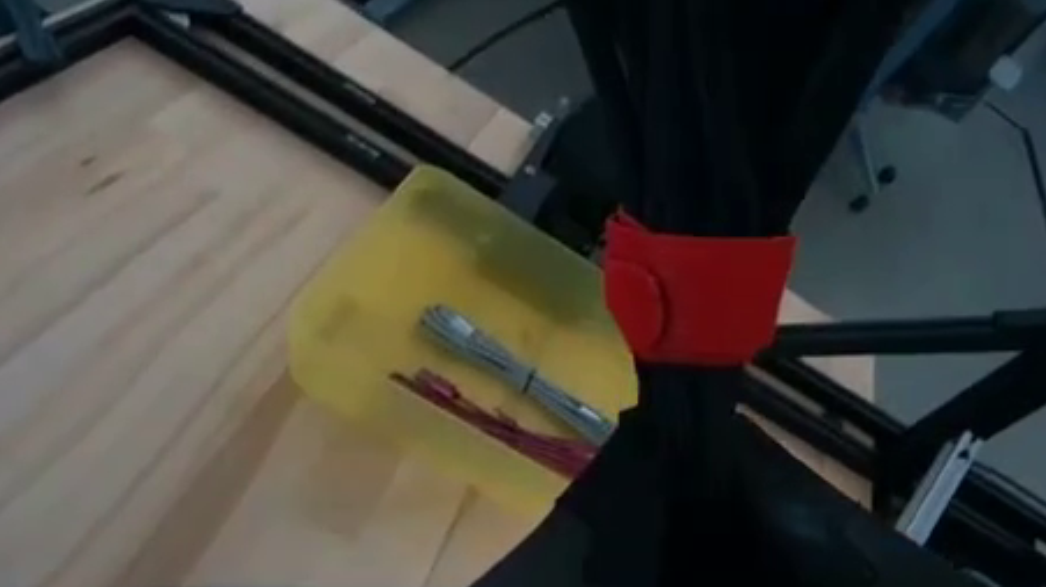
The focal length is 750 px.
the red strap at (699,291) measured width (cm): 2.1
